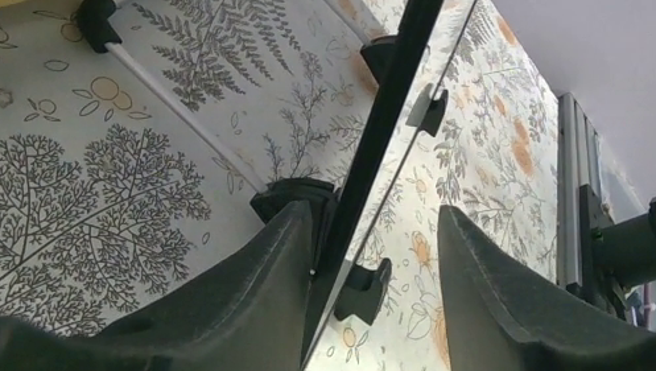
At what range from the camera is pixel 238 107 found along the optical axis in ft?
0.888

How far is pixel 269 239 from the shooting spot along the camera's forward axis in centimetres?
11.6

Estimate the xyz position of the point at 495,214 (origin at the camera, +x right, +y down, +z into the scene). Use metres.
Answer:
(0.131, 0.022, 0.433)

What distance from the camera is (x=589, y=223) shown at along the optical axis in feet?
1.809

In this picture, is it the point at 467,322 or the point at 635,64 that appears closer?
the point at 467,322

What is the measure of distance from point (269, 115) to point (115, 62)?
0.259ft

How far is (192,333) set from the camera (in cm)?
7.0

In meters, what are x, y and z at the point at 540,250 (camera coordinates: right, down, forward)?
(0.180, 0.055, 0.469)

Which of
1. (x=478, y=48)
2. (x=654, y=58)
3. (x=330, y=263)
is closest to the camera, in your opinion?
(x=330, y=263)

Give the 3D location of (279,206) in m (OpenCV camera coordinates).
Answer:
(-0.019, 0.008, 0.237)

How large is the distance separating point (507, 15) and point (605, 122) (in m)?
0.218

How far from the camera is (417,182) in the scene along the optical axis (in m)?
0.363

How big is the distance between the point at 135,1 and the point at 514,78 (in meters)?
0.475

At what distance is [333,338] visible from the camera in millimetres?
255

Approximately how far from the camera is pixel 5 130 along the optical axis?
18.9cm

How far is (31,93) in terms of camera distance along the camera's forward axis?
20.0 cm

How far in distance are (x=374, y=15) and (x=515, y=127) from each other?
8.37 inches

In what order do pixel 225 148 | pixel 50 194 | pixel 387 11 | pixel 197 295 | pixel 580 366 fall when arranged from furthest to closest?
pixel 387 11, pixel 225 148, pixel 50 194, pixel 197 295, pixel 580 366

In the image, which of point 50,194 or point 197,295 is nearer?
point 197,295

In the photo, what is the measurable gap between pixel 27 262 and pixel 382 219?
0.184m

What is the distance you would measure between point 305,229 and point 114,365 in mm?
84

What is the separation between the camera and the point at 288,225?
0.405 ft
